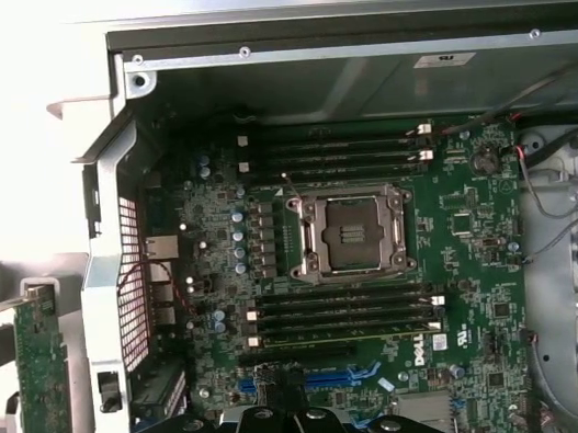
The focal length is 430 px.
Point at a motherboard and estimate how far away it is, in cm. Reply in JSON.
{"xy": [346, 251], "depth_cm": 34.9}
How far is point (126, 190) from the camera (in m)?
0.281
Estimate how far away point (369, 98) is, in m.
0.299
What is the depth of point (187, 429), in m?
0.103
